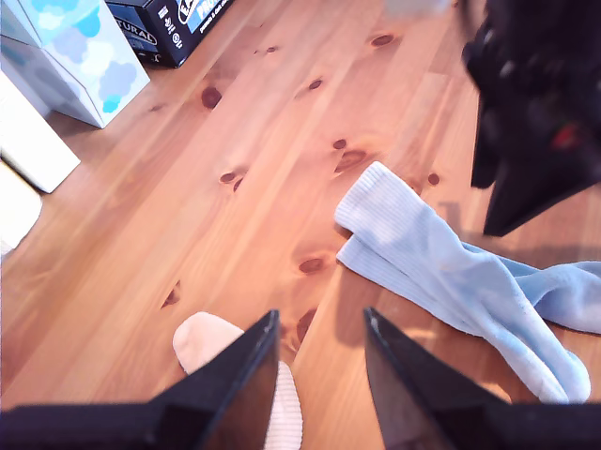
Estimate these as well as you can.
**Question:** is the surface at x=248, y=257 further away than 300 mm from cam
**Answer:** yes

**Question:** Report the depth value at the surface at x=386, y=186. Tell me briefly.
**Answer:** Looks like 395 mm.

**Question:** Say how far the surface at x=386, y=186 is from the surface at x=500, y=79. Tell me briefly.
**Answer:** Somewhere around 194 mm.

**Question:** I'd like the distance from the camera to the surface at x=52, y=322. Tell me briefly.
**Answer:** 410 mm from the camera.

**Question:** What is the depth value of the surface at x=283, y=420? Tell me briefly.
**Answer:** Approximately 310 mm.

**Question:** Give the 3D distance separating the surface at x=248, y=257 and the surface at x=267, y=290. Tell me briefly.
**Answer:** About 42 mm.

**Question:** closer to camera: the surface at x=500, y=79 or the surface at x=267, y=290? Answer in a sentence.
**Answer:** It looks like the surface at x=500, y=79 is nearer.

**Question:** depth of the surface at x=48, y=394
Tell me briefly.
**Answer:** About 372 mm from the camera.

